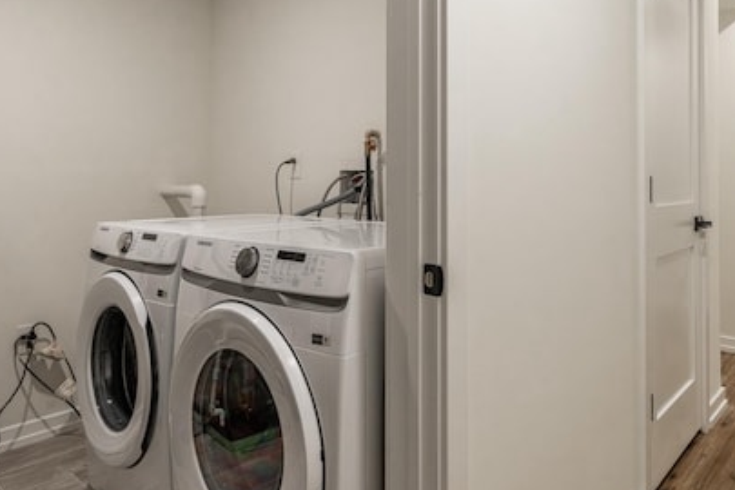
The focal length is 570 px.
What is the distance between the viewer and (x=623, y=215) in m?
1.69

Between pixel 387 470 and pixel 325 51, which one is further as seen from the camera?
pixel 325 51

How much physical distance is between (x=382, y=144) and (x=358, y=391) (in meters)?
1.46

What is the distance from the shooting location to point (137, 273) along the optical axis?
178 cm

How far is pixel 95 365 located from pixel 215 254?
803 millimetres

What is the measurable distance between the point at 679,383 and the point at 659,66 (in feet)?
4.02

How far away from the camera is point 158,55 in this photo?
9.94 ft

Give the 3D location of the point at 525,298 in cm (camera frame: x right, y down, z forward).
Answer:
(36, 12, 129)

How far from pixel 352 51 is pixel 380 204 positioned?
706 mm

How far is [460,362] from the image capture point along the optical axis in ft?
3.62

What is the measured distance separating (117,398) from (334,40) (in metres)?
1.70

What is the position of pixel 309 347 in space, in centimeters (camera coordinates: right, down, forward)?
(-12, 21, 122)

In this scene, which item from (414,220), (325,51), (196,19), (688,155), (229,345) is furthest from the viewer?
(196,19)

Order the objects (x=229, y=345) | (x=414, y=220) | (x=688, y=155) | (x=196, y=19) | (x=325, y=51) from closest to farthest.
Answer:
(x=414, y=220), (x=229, y=345), (x=688, y=155), (x=325, y=51), (x=196, y=19)

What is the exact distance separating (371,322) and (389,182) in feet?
0.98

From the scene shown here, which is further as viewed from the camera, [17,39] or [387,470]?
[17,39]

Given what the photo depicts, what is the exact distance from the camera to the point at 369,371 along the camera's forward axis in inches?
47.2

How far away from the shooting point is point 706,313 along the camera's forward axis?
2.45 metres

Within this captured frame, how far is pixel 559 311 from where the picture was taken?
1409 millimetres

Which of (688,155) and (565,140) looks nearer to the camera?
(565,140)

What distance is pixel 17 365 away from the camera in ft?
8.80

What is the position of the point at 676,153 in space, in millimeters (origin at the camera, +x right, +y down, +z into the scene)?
(1195, -355, 2101)

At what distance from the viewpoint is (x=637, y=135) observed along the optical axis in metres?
1.74
